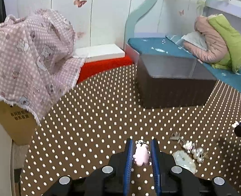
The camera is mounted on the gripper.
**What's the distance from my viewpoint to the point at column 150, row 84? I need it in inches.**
8.5 inches

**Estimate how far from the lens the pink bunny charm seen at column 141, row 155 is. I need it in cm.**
11.5 centimetres

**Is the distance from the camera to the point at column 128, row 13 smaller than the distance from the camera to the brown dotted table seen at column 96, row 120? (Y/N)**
N

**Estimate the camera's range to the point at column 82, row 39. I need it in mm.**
1331 millimetres

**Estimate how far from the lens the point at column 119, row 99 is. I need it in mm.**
270 millimetres

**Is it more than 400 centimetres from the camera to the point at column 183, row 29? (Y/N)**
N

